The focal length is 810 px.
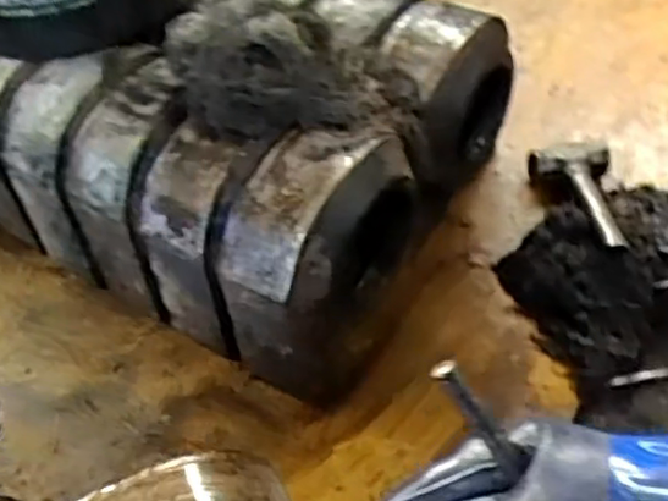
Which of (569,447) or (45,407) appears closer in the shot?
(569,447)

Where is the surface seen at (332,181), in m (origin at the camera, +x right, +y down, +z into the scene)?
(-0.001, -0.062, 0.723)

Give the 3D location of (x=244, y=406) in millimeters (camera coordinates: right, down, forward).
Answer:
(-94, 164, 849)

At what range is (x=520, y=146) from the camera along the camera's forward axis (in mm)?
1099

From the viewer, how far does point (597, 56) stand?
1215 mm

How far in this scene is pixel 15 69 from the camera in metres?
0.873

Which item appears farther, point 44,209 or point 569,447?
point 44,209

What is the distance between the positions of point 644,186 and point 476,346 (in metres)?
0.327

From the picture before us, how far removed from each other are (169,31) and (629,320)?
1.843 ft

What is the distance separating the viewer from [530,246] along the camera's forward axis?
3.052ft

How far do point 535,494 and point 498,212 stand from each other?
692 millimetres

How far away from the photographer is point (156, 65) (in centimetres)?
86.6

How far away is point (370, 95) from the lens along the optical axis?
0.813 metres

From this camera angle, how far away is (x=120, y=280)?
0.908 meters

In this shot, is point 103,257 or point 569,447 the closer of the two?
point 569,447

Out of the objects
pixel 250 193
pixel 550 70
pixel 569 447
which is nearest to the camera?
pixel 569 447

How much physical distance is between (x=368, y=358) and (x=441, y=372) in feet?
1.734

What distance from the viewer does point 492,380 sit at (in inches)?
33.70

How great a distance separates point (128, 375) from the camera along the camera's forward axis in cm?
89.6

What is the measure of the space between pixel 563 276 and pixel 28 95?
0.610m

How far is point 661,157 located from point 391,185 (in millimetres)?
488

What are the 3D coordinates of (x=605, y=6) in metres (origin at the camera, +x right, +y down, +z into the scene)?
(0.445, -0.400, 1.332)

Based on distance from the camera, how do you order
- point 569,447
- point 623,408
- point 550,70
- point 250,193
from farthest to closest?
point 550,70 > point 623,408 > point 250,193 > point 569,447
